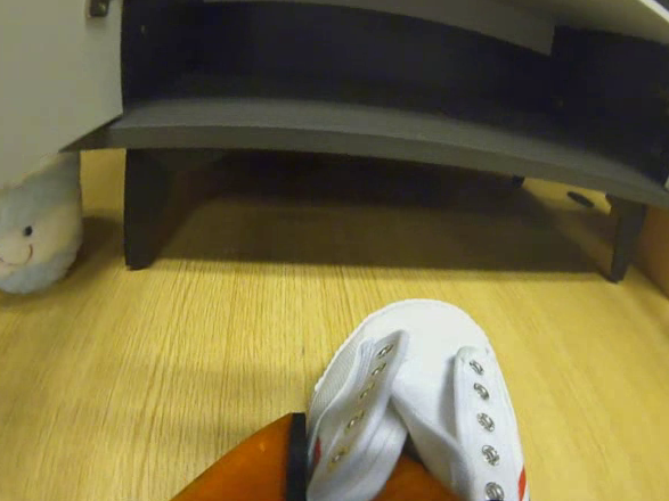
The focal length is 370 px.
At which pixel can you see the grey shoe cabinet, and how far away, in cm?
[383,132], 19.1 cm

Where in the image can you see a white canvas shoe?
[422,389]

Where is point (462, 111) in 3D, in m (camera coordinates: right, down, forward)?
(0.114, -0.139, 0.286)

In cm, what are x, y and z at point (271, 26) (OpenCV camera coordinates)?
(-6.3, -27.7, 32.2)

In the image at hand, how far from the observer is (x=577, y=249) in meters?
0.34

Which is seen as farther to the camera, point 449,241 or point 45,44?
point 449,241

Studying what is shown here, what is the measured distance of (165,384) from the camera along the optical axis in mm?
162

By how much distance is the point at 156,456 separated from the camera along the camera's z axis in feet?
0.42

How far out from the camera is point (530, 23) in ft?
1.09

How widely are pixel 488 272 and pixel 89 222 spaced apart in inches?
13.66

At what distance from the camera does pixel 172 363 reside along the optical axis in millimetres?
174

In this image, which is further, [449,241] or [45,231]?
[449,241]

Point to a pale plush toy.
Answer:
(23, 230)

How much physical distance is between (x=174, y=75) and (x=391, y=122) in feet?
0.70

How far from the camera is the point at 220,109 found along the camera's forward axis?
7.76 inches

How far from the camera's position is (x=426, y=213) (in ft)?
1.15

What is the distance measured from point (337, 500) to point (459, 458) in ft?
0.12

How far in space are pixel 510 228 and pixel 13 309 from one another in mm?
451

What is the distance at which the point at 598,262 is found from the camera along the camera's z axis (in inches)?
12.95

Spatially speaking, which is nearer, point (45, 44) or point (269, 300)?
point (45, 44)
